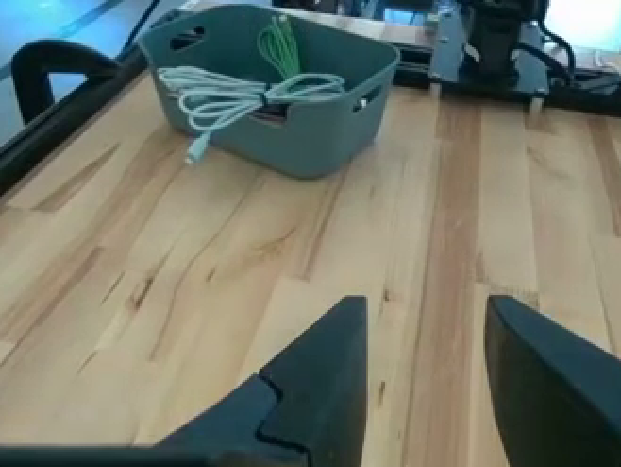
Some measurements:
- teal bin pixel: [306, 138]
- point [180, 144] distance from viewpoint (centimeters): 54.7
